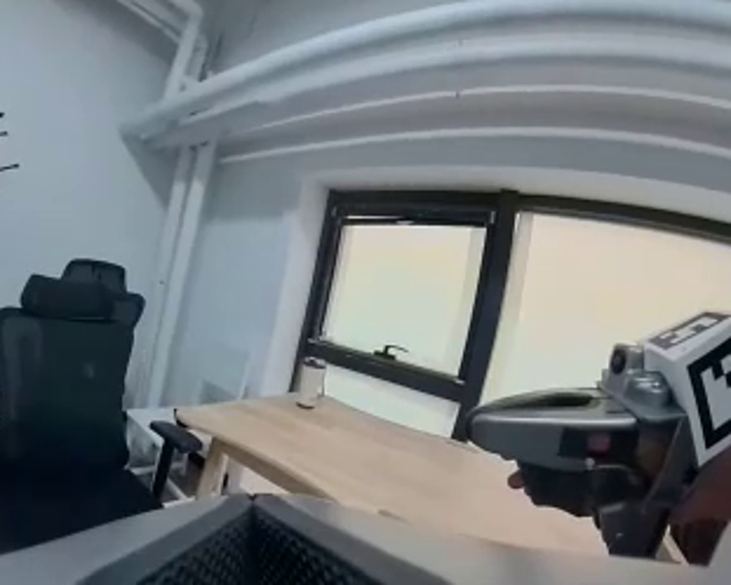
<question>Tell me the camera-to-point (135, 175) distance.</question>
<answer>1.96m</answer>
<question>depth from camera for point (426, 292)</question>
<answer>1.87m</answer>
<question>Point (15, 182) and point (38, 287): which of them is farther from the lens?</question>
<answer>point (15, 182)</answer>
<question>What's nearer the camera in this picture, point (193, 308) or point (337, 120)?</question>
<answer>point (337, 120)</answer>
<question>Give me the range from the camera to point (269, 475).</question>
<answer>0.82m</answer>
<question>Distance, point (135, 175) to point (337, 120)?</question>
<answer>1.38m</answer>
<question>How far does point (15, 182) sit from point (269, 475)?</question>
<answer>1.97m</answer>
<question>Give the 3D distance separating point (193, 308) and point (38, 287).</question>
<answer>1.15m</answer>
